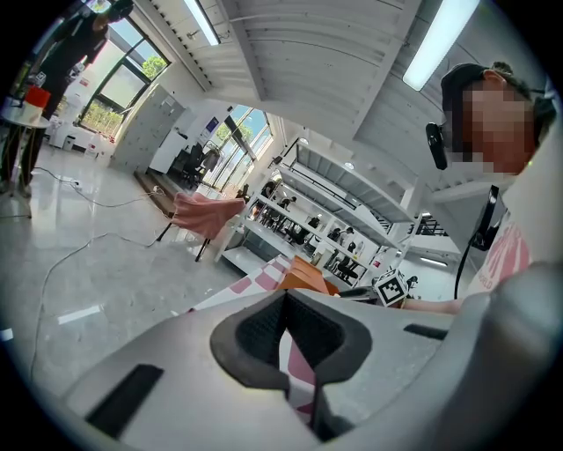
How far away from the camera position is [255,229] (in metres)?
1.607

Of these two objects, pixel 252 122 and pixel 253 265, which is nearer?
pixel 253 265

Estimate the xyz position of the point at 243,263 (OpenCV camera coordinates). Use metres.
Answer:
(-0.521, 0.525, 1.683)

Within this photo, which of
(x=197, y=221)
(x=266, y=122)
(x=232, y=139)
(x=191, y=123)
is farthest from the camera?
(x=266, y=122)

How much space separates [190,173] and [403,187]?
17.535 feet

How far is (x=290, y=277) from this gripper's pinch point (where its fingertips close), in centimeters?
21.1

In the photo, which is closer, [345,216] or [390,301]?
[390,301]

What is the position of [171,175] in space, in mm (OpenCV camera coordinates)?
(-3143, -1371, 2978)

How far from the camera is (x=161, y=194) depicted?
2003 mm

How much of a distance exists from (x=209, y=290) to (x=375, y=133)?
3145 mm

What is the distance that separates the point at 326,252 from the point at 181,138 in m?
3.988

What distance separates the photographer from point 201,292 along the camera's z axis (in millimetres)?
1051

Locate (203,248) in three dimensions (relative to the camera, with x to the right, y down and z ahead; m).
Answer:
(-0.939, 0.293, 1.434)

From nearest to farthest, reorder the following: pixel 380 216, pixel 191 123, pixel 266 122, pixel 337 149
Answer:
pixel 380 216 → pixel 191 123 → pixel 266 122 → pixel 337 149

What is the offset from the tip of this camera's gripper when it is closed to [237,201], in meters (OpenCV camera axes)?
(-0.483, -0.299, 1.255)

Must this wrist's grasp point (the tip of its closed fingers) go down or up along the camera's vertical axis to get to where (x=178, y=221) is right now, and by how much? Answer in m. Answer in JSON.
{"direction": "up", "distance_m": 0.084}

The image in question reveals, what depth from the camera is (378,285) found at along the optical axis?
27.3cm

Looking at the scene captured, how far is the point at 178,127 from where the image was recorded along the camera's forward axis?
7.559 ft

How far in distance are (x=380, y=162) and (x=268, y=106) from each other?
2.435m

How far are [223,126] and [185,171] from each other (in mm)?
2330

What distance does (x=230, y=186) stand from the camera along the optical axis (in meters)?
6.408

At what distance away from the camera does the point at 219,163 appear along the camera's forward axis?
199.64 inches

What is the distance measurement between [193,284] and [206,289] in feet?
0.417

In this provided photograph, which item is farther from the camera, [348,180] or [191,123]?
[191,123]

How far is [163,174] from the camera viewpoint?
101.96 inches

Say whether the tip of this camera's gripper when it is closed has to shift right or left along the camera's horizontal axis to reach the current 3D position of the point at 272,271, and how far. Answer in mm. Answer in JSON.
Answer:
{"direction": "left", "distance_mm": 45}

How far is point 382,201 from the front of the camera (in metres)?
1.548
